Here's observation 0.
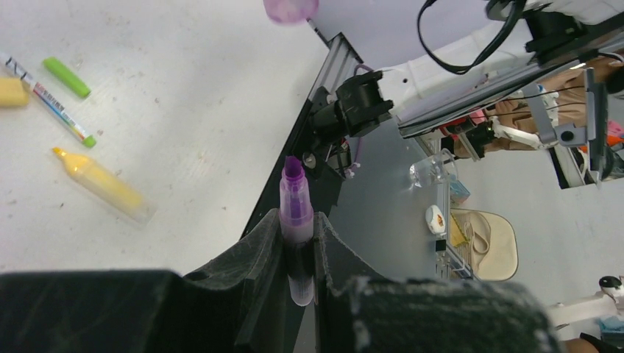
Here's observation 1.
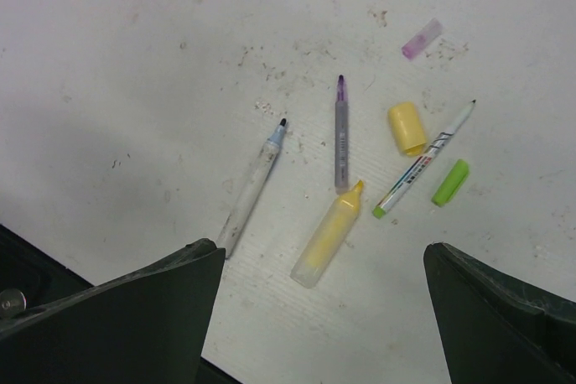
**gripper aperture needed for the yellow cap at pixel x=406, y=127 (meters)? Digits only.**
0.026

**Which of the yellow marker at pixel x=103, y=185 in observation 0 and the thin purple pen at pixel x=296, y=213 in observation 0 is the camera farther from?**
yellow marker

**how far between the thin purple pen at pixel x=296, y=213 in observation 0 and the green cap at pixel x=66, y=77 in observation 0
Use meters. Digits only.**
0.329

